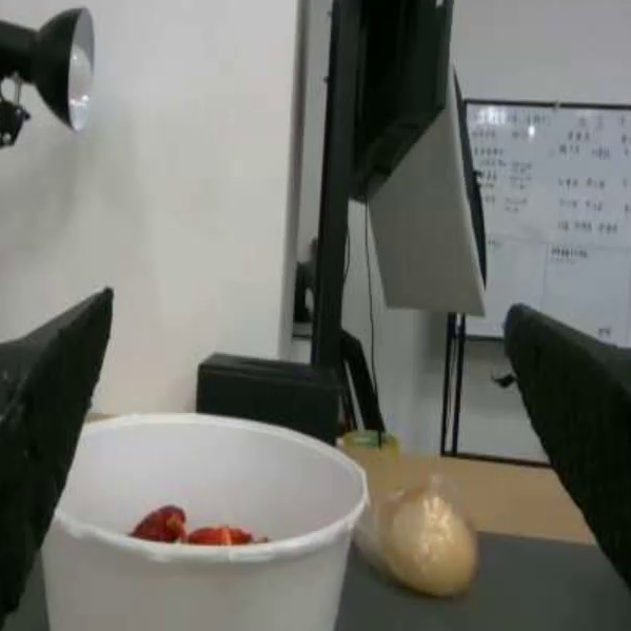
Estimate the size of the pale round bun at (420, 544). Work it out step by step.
Real span ≈ 8.1 cm
Endpoints: (384, 553), (473, 533)
Span in pixels = √((473 - 384)² + (553 - 533)²) = 91 px
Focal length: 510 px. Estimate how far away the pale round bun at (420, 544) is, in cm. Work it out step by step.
Distance from the camera = focal length · real span / span in pixels = 510 · 8.1 / 91 = 45.4 cm
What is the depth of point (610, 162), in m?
2.676
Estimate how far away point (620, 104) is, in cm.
266.7
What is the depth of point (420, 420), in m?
2.996
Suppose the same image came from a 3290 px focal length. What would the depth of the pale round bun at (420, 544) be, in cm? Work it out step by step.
Distance from the camera = focal length · real span / span in pixels = 3290 · 8.1 / 91 = 292.8 cm
